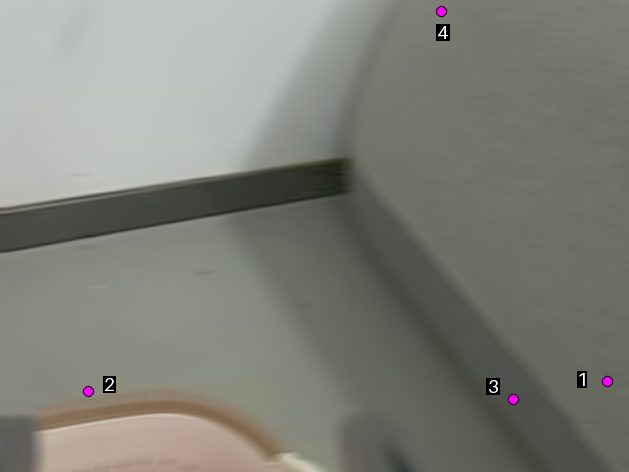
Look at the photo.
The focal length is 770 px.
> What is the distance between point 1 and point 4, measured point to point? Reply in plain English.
It's about 0.285 m.
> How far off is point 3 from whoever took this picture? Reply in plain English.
I'd estimate 0.609 m.
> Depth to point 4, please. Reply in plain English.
Point 4 sits about 0.593 m away.
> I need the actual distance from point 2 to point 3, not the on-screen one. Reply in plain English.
Straight line: 0.329 m.
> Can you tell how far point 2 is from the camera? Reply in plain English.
Estimated at 0.563 m.
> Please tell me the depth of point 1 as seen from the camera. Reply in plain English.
The camera is 0.513 m from point 1.
